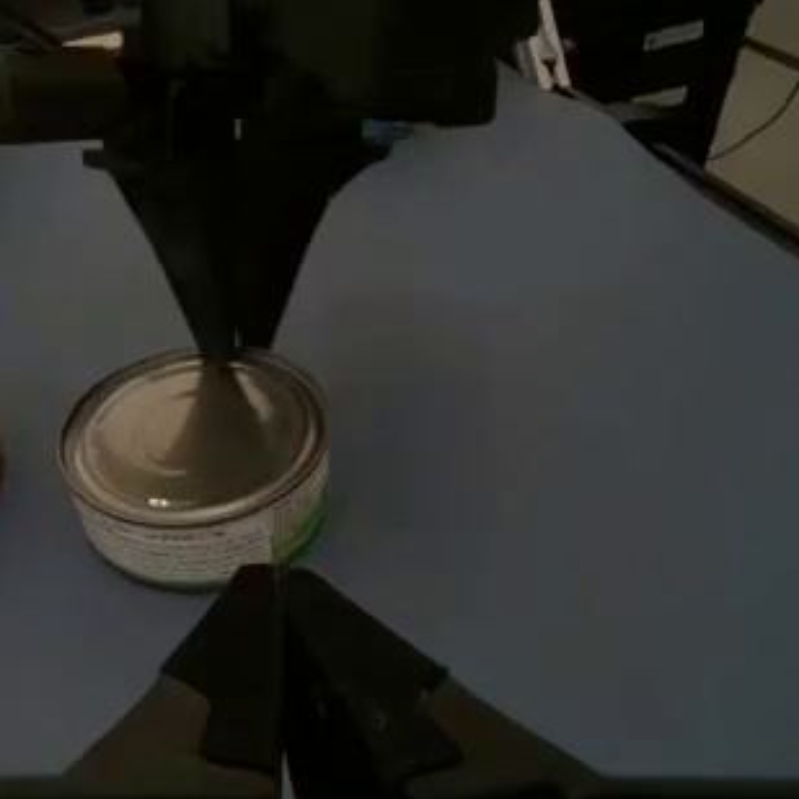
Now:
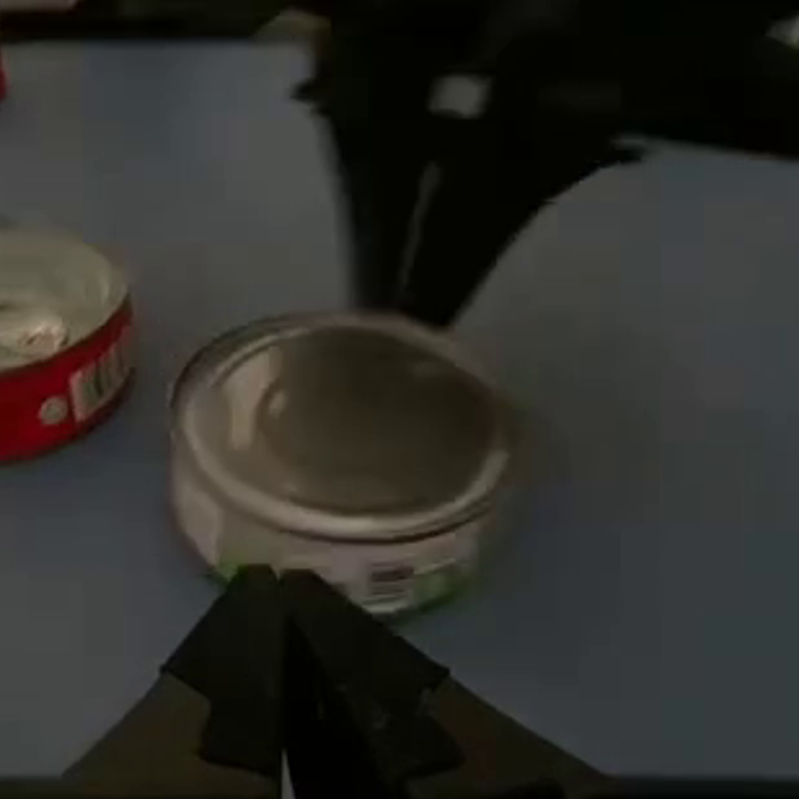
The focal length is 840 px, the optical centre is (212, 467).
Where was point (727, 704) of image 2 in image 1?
[492, 627]
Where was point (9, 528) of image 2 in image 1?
out of view
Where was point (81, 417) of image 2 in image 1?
out of view
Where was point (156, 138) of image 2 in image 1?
out of view
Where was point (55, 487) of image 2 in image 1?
out of view
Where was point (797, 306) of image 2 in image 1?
[542, 280]
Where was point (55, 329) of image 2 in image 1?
out of view
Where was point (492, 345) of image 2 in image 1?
[297, 370]
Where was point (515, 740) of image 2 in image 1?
on the gripper
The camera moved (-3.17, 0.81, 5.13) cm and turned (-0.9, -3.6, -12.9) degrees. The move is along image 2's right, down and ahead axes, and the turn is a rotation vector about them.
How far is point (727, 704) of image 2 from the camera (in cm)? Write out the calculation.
Match in image 1: (492, 627)
Lens distortion: small
Corrected for the turn = (492, 627) rotated by (0.9, 3.6, 12.9) degrees = (508, 682)
Disparity in x = 508 - 727 = -219 px
Pixels from centre = 508 - 212 = 296 px
Depth = (focal length * move right - pixels from centre * move ahead) / disparity = (840 * (-3.17) - 296 * 5.13) / (-219) = (-2662.8 - 1518.48) / (-219) = -4181.28 / (-219) = 19.1 cm
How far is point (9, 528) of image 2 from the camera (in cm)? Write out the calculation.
Match in image 1: out of view, so can't triangulate
Estimated depth ≈ 22.7 cm
